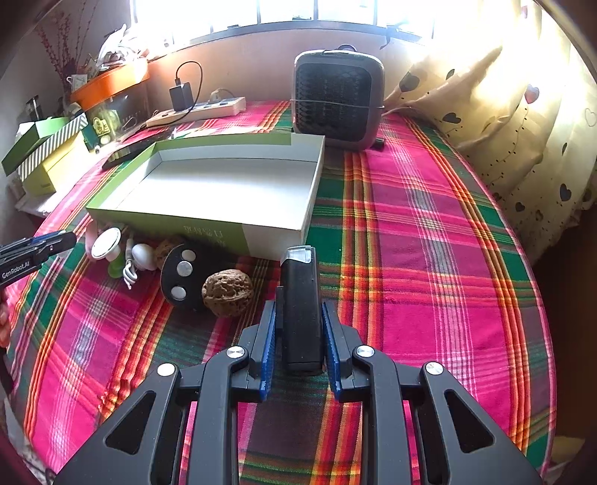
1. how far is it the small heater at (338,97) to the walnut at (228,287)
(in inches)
Just about 9.5 in.
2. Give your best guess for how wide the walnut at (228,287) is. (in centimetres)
Roughly 3.1 cm.
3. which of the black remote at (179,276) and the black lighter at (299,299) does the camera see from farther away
The black remote lies farther out.
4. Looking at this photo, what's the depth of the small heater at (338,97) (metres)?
Estimated at 0.224 m.
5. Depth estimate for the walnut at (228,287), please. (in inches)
4.9 in, roughly.
